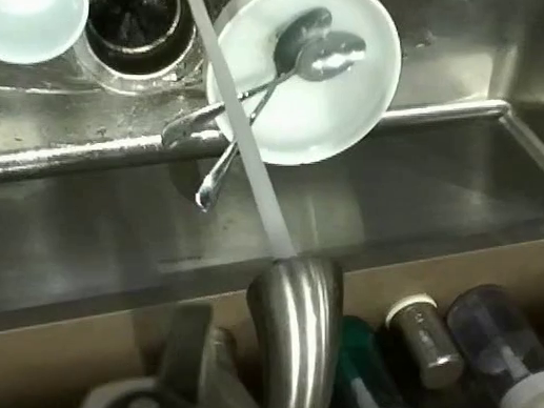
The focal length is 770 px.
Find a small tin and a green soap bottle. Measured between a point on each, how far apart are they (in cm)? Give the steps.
Small tin: pixel (429, 346), depth ≈ 62.4 cm
Green soap bottle: pixel (364, 372), depth ≈ 61.8 cm
Difference across the image ≈ 5.7 cm
Depth difference = 62.4 − 61.8 = 0.6 cm
Distance = √(difference across the image² + depth difference²) = √(5.7² + 0.6²) = 5.7 cm
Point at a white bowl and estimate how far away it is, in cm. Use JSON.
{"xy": [345, 115], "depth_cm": 69.4}
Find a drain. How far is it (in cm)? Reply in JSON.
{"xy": [137, 16], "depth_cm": 63.6}
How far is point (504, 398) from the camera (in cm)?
61.8
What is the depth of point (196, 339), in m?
0.140
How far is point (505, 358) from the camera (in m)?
0.634
